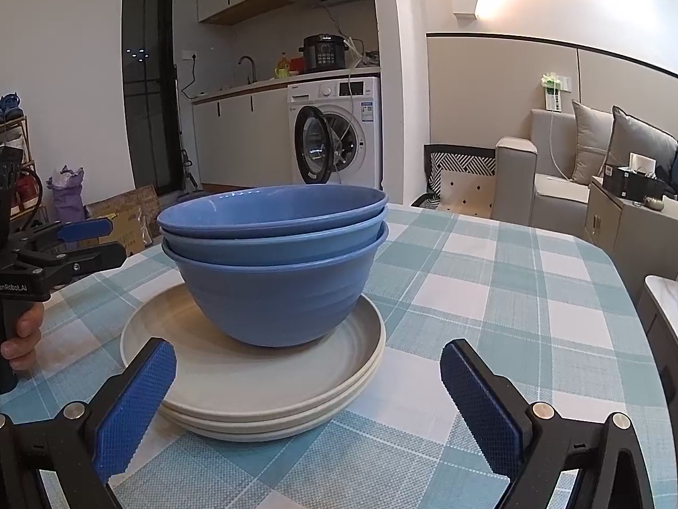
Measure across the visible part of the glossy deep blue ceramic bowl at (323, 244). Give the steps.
Physical size ~ 12.1 cm
Edge pixels: (176, 253), (379, 232)
Size in pixels = sqrt((379 - 176)**2 + (253 - 232)**2) = 204 px
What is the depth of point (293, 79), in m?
1.881
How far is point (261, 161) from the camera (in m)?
2.341
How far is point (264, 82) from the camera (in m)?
2.037
